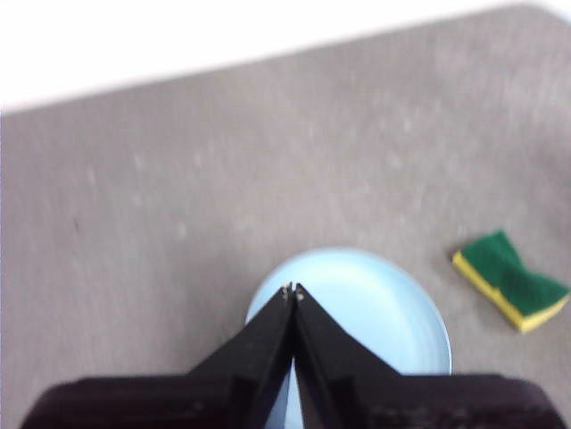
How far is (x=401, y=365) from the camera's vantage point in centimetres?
40.2

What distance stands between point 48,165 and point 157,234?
21.7 centimetres

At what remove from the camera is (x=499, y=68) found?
0.791 m

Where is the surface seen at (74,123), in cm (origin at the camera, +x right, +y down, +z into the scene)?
(-34.4, -14.4, 64.4)

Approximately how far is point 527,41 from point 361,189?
0.599 meters

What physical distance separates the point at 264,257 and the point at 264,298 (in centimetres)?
7.2

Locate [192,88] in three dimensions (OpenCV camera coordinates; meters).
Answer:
(-0.176, -0.222, 0.715)

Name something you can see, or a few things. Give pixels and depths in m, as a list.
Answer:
- plate [375,313]: 0.438 m
- sponge [510,281]: 0.440 m

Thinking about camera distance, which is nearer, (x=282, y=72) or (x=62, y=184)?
(x=62, y=184)

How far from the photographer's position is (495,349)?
42.4 cm

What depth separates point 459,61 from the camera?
80.4cm

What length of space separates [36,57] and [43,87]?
51mm

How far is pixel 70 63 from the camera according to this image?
640mm

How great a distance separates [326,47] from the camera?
0.817m

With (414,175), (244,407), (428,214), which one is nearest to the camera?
(244,407)

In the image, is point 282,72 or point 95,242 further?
point 282,72

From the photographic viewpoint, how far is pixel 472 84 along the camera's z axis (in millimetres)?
753

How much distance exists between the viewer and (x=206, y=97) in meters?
0.699
